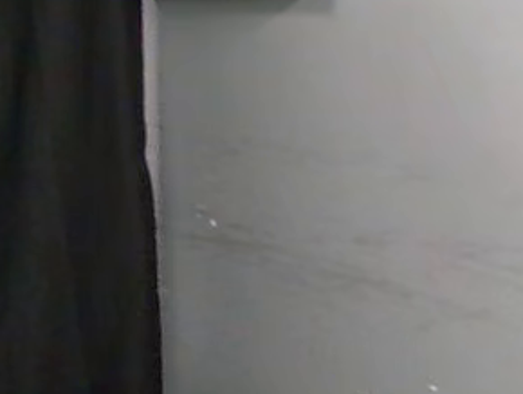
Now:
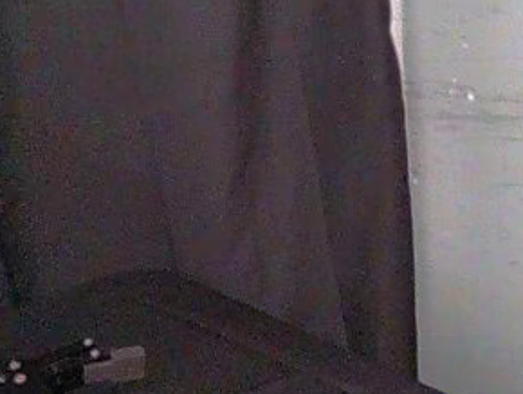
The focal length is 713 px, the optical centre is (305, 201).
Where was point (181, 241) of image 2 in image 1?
out of view
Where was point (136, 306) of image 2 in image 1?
out of view
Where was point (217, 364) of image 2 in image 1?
out of view
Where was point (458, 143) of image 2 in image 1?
[203, 262]
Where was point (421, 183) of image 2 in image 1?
[171, 294]
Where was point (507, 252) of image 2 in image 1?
[242, 361]
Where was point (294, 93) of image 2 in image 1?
[53, 209]
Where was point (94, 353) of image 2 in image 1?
out of view
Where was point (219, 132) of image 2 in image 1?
out of view
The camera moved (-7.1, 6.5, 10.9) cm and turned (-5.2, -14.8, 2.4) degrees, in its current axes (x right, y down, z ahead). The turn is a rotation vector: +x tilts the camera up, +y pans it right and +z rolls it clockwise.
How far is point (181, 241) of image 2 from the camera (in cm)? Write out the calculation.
Same point in image 1: out of view, so can't triangulate
Depth ~ 88.9 cm
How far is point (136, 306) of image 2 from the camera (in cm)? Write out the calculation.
Same point in image 1: out of view, so can't triangulate
Depth ~ 77.1 cm
